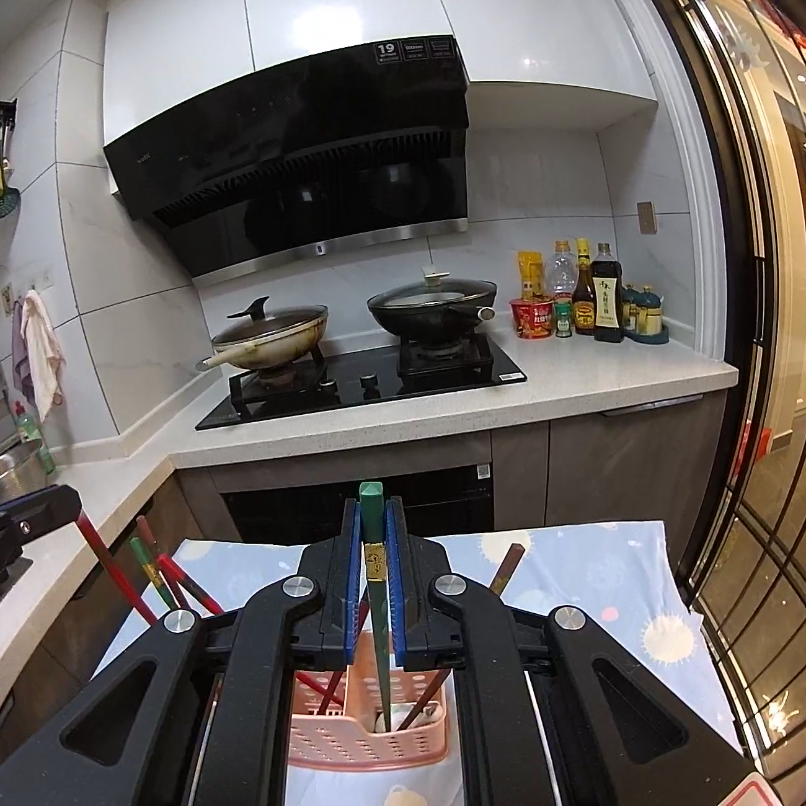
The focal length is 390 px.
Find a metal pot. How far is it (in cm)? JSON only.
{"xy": [432, 312], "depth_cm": 81.2}
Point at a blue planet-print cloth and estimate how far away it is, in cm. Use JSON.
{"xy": [607, 569], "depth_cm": 36.4}
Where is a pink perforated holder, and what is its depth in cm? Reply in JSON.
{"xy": [342, 743], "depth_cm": 19.0}
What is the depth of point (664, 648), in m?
0.246
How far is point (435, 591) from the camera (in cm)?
7.4
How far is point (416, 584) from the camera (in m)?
0.079
